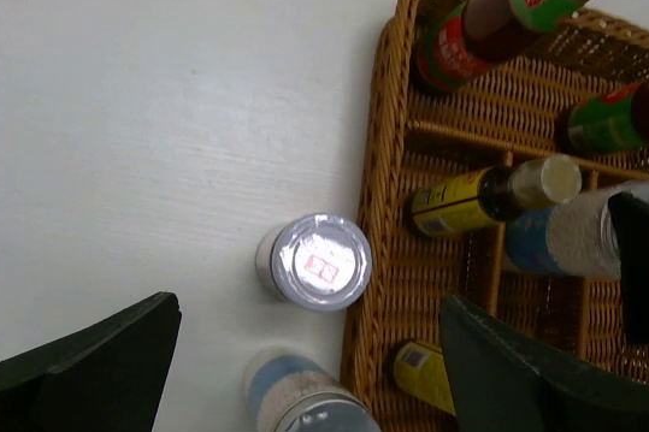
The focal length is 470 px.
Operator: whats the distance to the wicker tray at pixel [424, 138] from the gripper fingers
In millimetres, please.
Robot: 252 millimetres
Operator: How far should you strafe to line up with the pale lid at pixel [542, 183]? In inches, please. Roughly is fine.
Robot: 5 inches to the right
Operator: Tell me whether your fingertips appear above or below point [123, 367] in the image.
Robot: above
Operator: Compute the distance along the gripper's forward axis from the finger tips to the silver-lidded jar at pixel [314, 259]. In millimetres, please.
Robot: 95 millimetres
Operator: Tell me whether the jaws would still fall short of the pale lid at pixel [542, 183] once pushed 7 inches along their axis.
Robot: no
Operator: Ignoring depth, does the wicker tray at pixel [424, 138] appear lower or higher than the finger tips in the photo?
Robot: higher
